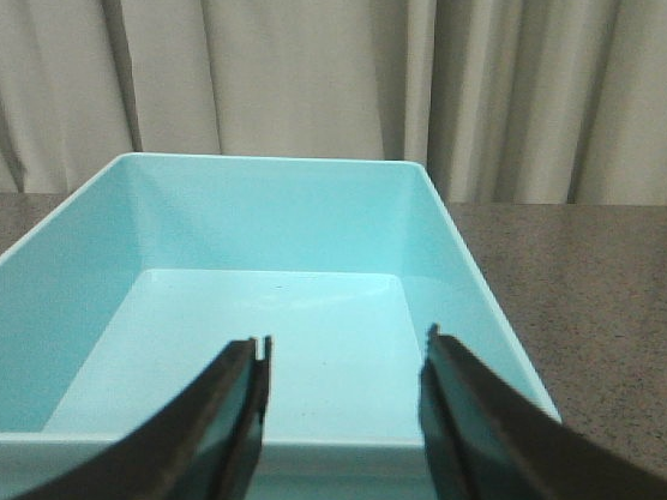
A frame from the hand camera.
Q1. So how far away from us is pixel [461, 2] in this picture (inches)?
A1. roughly 24.2 in

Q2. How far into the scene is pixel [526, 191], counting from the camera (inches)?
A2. roughly 27.9 in

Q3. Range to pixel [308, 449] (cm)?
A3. roughly 18.9 cm

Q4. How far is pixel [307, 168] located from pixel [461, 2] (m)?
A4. roughly 0.286 m

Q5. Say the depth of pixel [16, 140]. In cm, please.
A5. roughly 65.5 cm

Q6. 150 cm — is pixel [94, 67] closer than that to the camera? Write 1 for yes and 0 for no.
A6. 1

